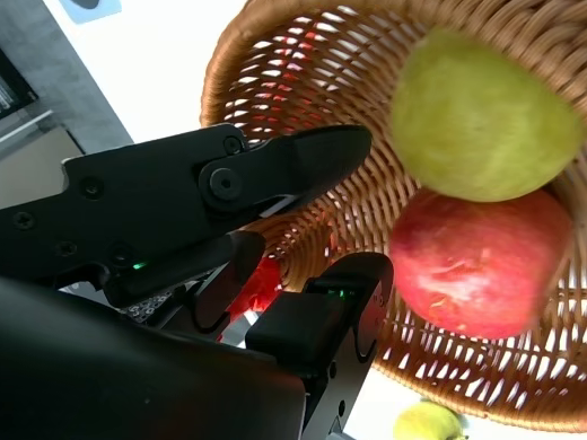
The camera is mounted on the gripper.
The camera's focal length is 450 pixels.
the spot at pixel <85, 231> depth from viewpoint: 80 mm.
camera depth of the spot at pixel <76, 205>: 79 mm.
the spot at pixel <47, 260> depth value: 76 mm.
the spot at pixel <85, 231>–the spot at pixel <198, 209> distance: 21 mm.
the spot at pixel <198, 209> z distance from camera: 90 mm.
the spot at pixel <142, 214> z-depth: 85 mm.
